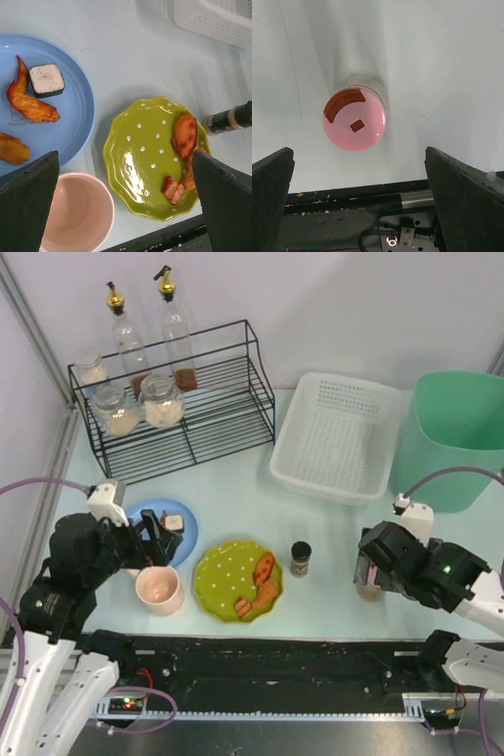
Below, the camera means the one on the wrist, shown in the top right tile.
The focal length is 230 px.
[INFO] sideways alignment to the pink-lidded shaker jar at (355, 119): 0.3 centimeters to the left
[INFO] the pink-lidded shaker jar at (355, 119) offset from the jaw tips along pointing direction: 2.6 centimeters
